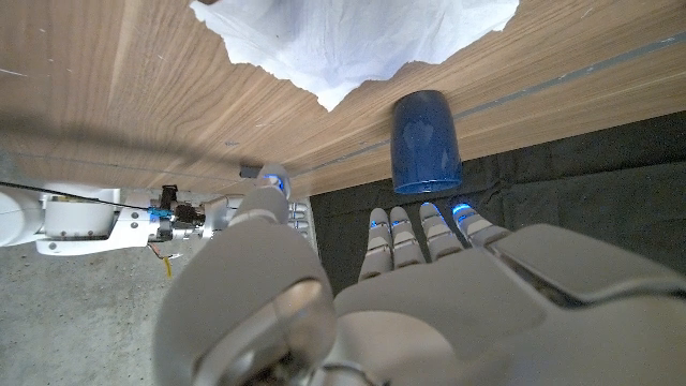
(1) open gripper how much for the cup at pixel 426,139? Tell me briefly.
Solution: Probably around 7.7 centimetres.
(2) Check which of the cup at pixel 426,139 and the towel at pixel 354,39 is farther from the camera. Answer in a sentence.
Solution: That would be the cup.
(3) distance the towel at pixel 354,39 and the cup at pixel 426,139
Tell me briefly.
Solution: 13.1 centimetres or so.
